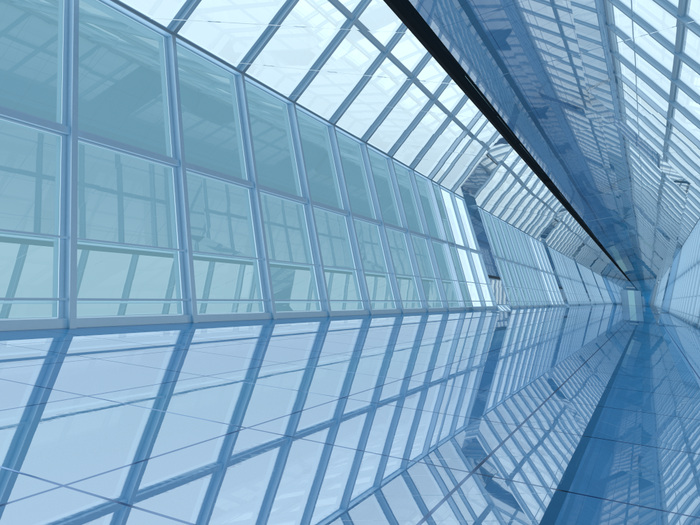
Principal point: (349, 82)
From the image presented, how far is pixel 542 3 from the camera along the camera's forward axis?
21.9ft

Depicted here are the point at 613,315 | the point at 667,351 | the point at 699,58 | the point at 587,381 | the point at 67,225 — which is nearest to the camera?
the point at 587,381

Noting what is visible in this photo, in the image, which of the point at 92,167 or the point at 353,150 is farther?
the point at 92,167

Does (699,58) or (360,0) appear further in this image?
(699,58)

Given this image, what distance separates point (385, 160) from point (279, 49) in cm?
3119

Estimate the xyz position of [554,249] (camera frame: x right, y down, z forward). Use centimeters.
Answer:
(1760, 1440, 4991)

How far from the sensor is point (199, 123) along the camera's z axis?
48.2m

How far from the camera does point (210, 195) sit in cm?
4431

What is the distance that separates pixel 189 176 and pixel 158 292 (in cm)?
890

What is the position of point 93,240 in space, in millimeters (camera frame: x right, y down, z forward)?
(-3061, 1899, 6920)

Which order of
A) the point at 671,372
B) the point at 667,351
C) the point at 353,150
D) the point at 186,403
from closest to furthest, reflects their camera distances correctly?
the point at 186,403 → the point at 671,372 → the point at 667,351 → the point at 353,150

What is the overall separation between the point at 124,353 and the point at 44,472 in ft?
9.74

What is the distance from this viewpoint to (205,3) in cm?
788

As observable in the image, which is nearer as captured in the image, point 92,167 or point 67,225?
point 67,225

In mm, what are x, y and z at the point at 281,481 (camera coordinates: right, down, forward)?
(-226, 1325, 1920)

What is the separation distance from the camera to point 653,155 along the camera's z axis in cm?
1430

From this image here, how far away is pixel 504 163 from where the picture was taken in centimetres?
1447

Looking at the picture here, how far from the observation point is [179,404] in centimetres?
295

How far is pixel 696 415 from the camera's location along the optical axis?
351 cm

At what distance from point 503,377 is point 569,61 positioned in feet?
16.2

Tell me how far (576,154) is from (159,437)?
12.5 m

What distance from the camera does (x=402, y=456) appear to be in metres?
2.28

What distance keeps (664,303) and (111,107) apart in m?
46.5
